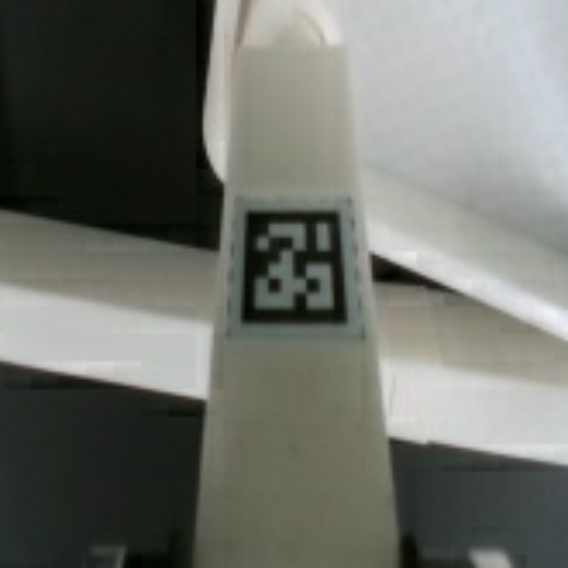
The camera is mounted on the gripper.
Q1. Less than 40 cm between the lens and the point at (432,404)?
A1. yes

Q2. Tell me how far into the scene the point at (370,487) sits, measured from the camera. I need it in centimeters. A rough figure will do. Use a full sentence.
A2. The point at (370,487) sits 8 cm from the camera.

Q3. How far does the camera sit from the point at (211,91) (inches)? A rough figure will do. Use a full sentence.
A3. The point at (211,91) has a depth from the camera of 7 in.

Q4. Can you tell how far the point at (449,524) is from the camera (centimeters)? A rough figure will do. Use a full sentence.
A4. The distance from the camera to the point at (449,524) is 27 cm.

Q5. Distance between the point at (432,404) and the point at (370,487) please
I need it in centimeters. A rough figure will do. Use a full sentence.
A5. As the crow flies, the point at (432,404) to the point at (370,487) is 13 cm.

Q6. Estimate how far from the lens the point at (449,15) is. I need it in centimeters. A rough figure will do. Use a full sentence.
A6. The camera is separated from the point at (449,15) by 19 cm.

